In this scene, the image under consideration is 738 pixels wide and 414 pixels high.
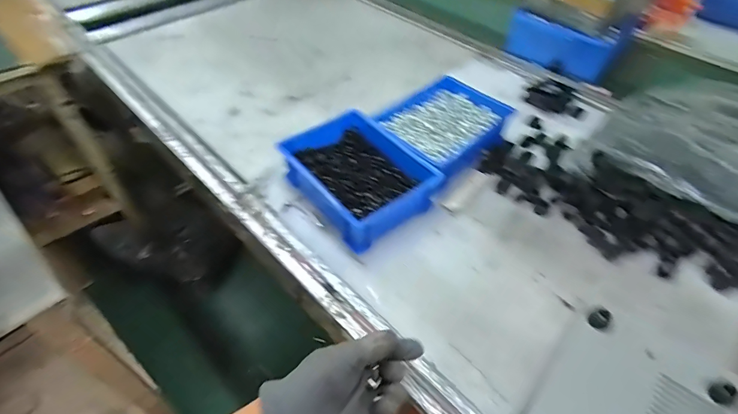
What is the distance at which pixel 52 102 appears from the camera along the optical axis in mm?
936

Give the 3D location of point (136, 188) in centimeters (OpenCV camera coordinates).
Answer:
(-84.3, -6.8, 144.4)

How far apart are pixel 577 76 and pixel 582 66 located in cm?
2.2

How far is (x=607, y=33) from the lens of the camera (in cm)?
75.0

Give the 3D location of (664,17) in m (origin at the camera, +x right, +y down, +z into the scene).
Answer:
(0.678, -0.435, 0.915)

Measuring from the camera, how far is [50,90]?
91.1 cm

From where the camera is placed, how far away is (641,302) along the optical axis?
1.515 feet

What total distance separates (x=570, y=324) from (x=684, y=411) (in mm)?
117

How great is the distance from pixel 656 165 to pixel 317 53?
2.178ft

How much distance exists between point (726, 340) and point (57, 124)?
4.691ft

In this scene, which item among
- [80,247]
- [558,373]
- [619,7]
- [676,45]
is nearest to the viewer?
[558,373]

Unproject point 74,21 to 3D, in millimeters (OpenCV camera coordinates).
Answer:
(-764, -481, 1034)

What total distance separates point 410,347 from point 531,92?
56.7cm

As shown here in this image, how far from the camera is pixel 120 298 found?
4.312 feet

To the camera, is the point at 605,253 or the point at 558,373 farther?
the point at 605,253

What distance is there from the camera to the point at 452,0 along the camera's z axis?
4.123 feet

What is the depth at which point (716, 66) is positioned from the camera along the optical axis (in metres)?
0.867

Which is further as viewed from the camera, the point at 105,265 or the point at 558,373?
the point at 105,265

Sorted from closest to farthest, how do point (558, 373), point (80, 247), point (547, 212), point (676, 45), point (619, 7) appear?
1. point (558, 373)
2. point (547, 212)
3. point (619, 7)
4. point (676, 45)
5. point (80, 247)

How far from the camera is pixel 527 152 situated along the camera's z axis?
0.639 m

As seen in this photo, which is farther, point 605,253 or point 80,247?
point 80,247

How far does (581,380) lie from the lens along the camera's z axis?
399 mm

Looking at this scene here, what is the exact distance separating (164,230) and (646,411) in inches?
50.80
